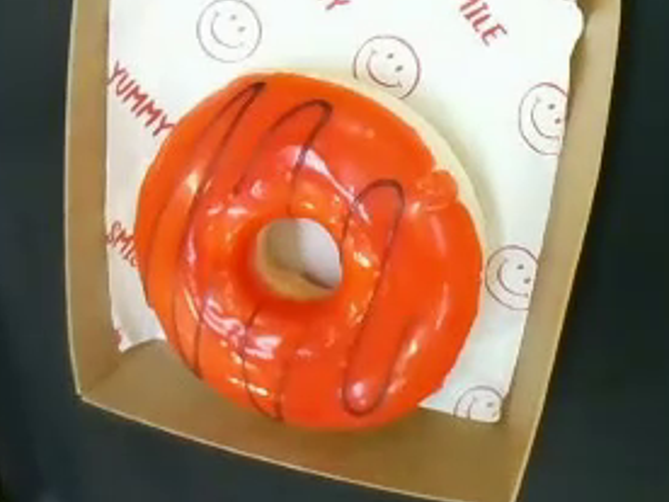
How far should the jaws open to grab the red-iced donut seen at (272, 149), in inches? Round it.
Somewhere near 4 inches.
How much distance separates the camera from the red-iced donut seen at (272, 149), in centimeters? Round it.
That's 21 centimeters.
